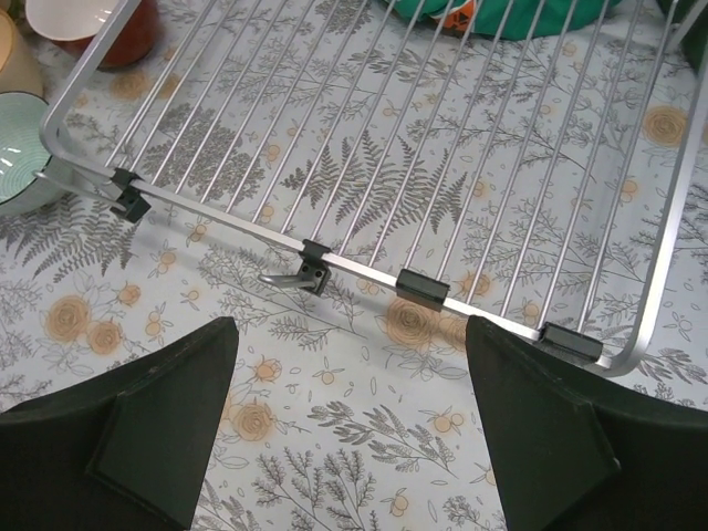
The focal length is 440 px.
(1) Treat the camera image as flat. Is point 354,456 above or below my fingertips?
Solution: below
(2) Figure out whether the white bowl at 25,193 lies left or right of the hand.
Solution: left
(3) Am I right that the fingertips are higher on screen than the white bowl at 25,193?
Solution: no
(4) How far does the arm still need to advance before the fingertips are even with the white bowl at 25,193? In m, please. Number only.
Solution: 0.183
